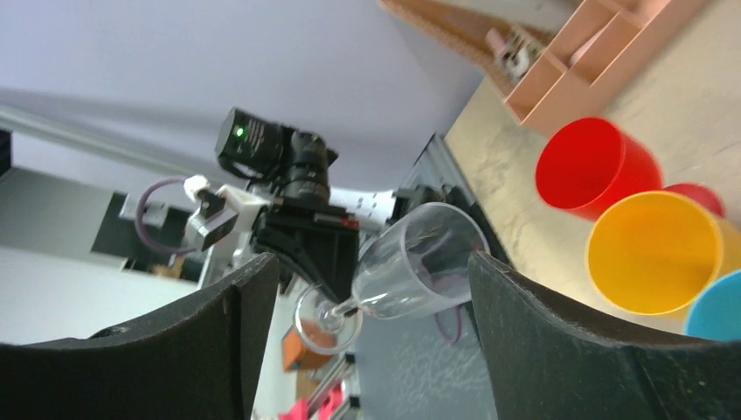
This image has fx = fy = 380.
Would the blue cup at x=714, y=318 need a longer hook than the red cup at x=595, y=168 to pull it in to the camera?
no
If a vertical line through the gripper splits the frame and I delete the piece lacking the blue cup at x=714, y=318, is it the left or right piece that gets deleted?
left
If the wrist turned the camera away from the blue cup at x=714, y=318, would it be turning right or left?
left
